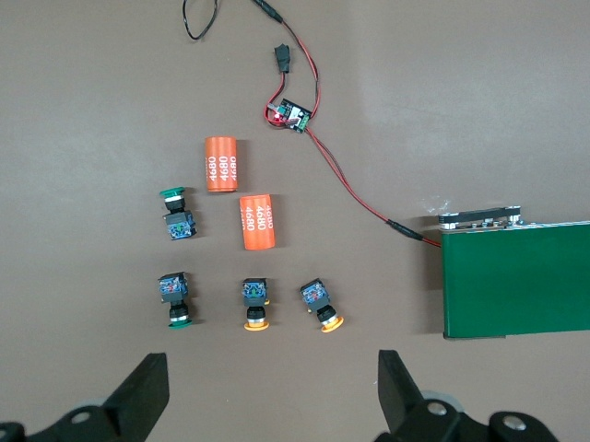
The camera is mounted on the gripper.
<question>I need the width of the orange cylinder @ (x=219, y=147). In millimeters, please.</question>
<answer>about 44 millimeters</answer>
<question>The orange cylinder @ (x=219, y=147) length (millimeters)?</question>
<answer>about 79 millimeters</answer>
